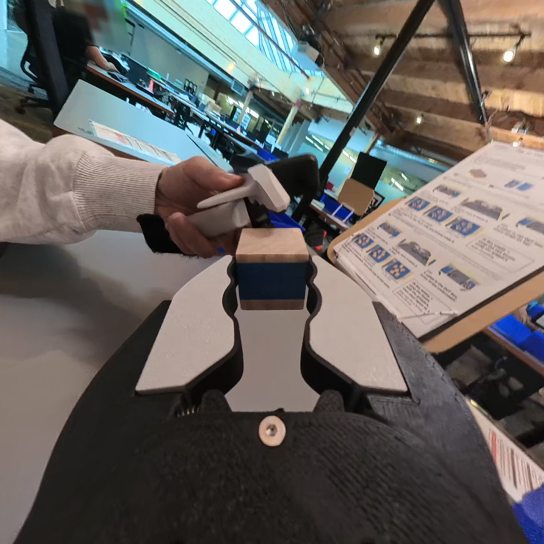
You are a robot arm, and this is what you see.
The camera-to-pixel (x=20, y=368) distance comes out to 18 cm.
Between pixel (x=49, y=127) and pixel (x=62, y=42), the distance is 79 cm.
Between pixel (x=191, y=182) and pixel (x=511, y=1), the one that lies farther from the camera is pixel (x=511, y=1).
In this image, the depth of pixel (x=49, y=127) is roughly 244 cm.
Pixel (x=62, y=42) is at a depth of 220 cm.
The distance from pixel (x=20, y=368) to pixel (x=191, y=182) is 21 cm.
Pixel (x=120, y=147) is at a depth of 68 cm.
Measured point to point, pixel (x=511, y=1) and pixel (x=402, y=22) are 126 cm apart.
